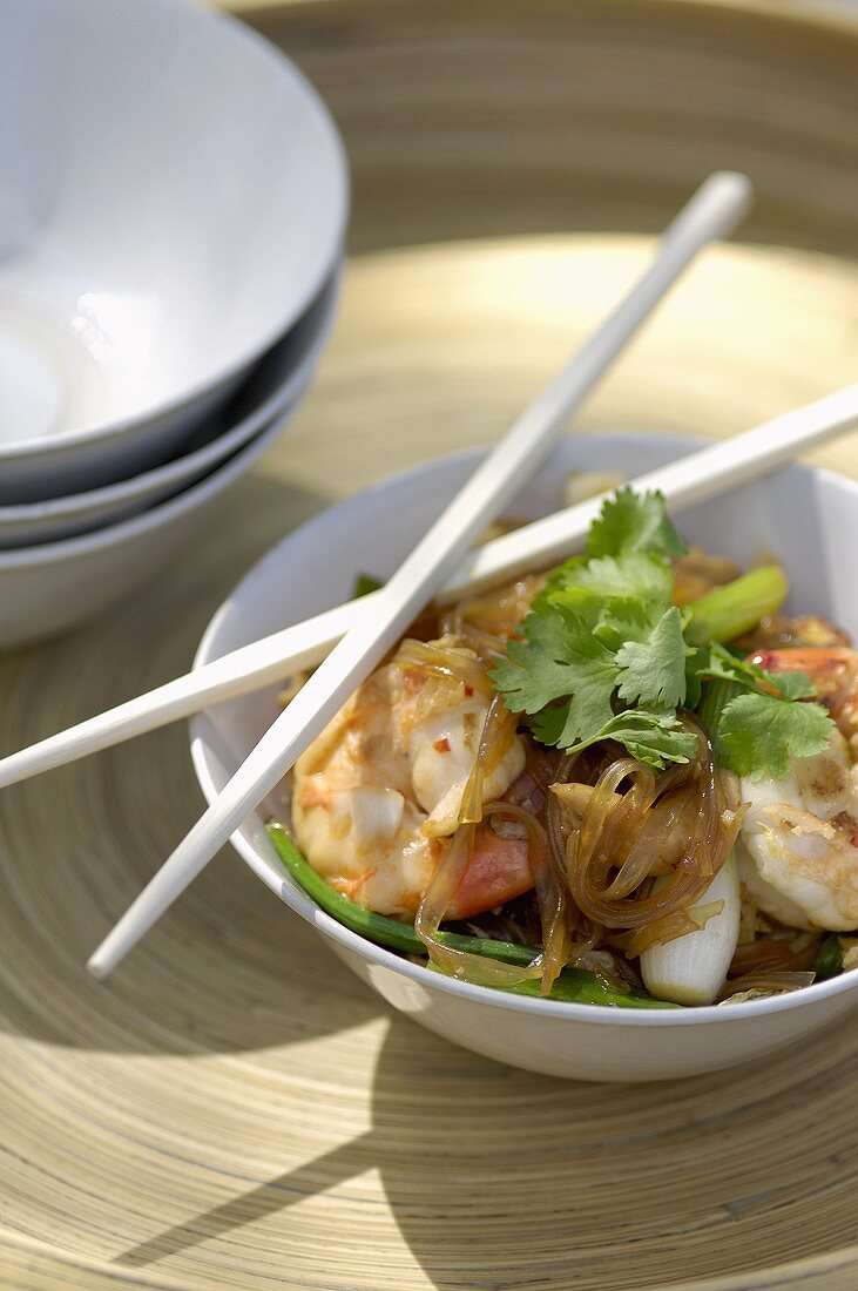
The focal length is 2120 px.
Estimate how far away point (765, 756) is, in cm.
39.8
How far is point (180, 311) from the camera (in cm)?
52.7
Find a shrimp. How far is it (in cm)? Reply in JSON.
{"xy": [406, 789], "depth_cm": 41.1}
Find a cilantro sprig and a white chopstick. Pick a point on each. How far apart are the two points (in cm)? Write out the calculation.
Cilantro sprig: pixel (647, 658), depth ≈ 40.1 cm
White chopstick: pixel (471, 579), depth ≈ 44.9 cm
Gap in the image plane ≈ 3.6 cm
Depth gap = 44.9 - 40.1 = 4.8 cm
Total distance = √(gap in the image plane² + depth gap²) = √(3.6² + 4.8²) = 6.0 cm
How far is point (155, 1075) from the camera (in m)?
0.425
